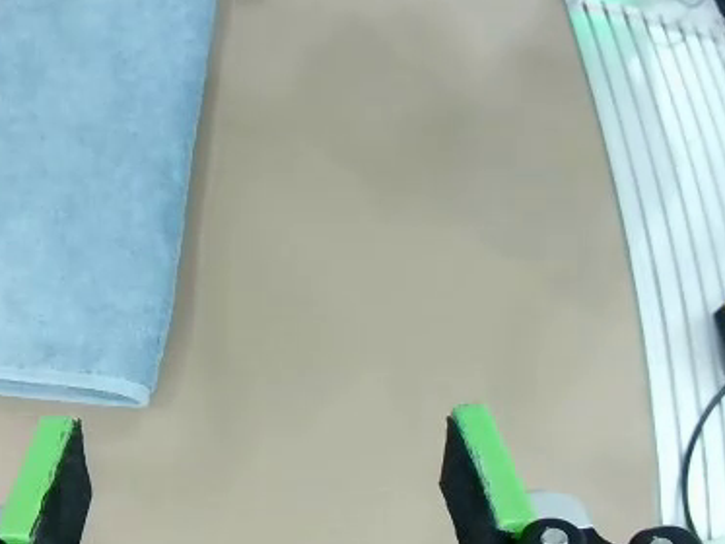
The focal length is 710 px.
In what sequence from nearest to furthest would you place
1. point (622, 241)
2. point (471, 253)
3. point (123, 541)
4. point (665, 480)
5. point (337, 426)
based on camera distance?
1. point (123, 541)
2. point (337, 426)
3. point (471, 253)
4. point (622, 241)
5. point (665, 480)

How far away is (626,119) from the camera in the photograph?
27.87 inches

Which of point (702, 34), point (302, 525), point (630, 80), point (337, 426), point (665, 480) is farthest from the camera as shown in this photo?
point (702, 34)

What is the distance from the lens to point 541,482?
15.52 inches

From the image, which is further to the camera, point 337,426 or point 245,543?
point 337,426

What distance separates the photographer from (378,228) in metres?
0.426

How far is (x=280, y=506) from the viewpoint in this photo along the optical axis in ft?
1.162

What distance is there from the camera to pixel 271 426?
1.206 feet

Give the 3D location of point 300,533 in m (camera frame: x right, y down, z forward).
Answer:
(-0.030, 0.137, 0.352)

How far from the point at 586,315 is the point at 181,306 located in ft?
0.828

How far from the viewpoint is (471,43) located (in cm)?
50.1

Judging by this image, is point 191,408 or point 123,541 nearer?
point 123,541

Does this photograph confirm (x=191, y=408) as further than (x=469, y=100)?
No

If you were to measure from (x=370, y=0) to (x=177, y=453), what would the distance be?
0.342 meters

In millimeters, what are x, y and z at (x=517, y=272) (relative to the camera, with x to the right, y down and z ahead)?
(99, 1, 440)

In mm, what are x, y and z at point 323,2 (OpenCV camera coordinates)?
(-24, -193, 481)

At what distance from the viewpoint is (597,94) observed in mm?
709

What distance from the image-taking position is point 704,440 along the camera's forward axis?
1.963ft

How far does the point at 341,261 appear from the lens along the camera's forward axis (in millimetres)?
412

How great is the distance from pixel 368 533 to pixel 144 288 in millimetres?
180

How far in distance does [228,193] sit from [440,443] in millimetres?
190

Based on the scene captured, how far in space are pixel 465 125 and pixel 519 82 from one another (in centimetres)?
6.7

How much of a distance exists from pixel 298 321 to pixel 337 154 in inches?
4.42
